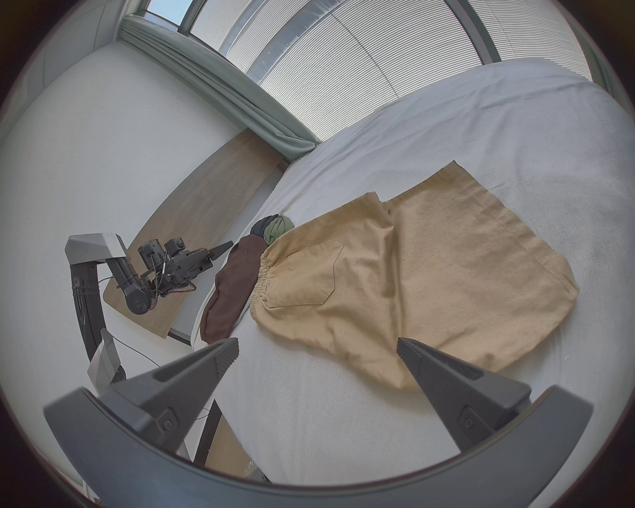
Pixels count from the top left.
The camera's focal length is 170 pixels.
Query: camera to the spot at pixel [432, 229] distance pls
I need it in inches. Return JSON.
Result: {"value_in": 7.7}
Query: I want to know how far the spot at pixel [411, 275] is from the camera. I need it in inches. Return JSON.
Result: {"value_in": 6.9}
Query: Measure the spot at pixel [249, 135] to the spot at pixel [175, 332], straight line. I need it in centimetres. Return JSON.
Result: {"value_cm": 142.0}
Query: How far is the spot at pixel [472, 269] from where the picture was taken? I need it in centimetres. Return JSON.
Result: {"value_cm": 14.0}
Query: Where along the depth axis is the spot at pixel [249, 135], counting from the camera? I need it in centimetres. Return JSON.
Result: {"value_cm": 112.9}
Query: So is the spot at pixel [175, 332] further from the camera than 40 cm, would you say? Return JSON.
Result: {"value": true}
